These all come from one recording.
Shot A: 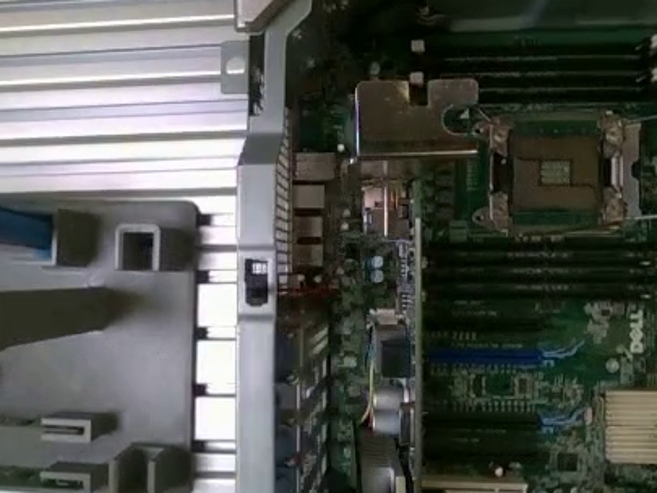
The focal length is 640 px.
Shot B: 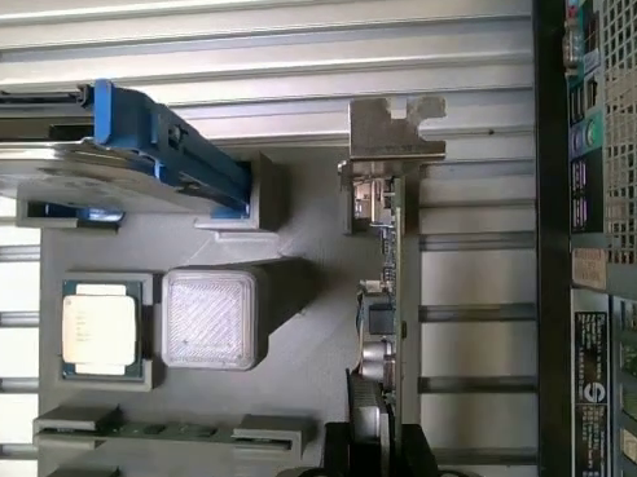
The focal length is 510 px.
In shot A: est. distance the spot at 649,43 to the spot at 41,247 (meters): 0.407
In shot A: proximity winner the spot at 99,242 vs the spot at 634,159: spot at 634,159
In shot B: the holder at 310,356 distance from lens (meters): 0.281
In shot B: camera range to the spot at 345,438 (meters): 0.120
